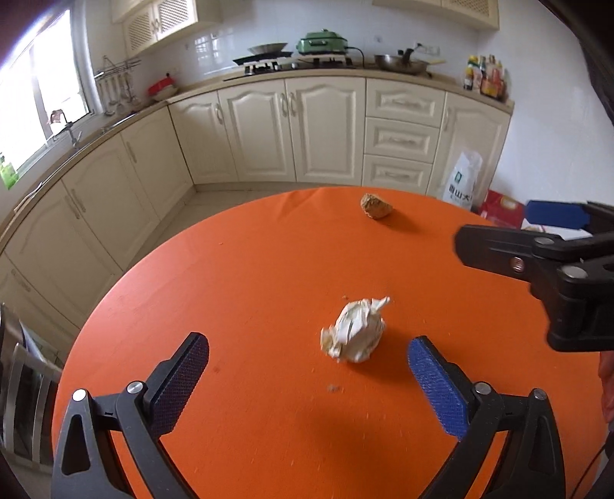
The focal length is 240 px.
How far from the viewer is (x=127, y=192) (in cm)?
111.9

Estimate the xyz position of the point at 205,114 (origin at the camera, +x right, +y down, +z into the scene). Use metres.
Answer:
(-0.636, -0.979, 1.218)

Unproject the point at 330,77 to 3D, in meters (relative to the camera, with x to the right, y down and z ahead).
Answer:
(0.119, -0.975, 0.948)

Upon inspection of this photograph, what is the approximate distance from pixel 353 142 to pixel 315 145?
0.219 metres

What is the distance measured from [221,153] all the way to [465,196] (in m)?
1.474

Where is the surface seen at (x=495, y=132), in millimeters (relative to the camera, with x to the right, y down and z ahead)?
(1038, -759, 877)

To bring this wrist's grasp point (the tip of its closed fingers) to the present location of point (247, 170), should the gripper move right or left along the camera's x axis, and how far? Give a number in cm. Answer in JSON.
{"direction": "left", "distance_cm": 39.2}

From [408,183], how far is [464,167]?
0.436 meters

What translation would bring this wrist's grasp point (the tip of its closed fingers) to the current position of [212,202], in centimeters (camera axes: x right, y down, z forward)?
(-66.4, -51.7, 146.2)

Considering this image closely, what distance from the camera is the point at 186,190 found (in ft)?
5.427

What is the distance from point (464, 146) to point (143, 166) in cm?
191.6

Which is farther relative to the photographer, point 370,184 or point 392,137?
point 370,184

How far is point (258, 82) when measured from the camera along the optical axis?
1.026 meters

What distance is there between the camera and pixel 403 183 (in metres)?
1.321

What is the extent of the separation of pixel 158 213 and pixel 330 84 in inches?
53.02

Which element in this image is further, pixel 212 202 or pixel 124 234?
pixel 212 202

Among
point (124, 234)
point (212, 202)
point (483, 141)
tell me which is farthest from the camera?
point (212, 202)

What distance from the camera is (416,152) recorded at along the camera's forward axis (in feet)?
3.766

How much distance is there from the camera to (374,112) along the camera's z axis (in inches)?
41.17

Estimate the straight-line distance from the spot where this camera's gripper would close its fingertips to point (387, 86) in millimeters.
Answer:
1301

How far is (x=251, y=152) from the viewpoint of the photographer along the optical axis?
1.397 meters

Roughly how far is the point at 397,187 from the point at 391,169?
12.7cm

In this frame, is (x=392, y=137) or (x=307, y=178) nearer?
(x=392, y=137)

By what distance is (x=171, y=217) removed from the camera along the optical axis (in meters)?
1.522

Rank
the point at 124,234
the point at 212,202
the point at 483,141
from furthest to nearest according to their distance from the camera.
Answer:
the point at 212,202 → the point at 124,234 → the point at 483,141

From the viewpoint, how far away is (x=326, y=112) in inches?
43.63
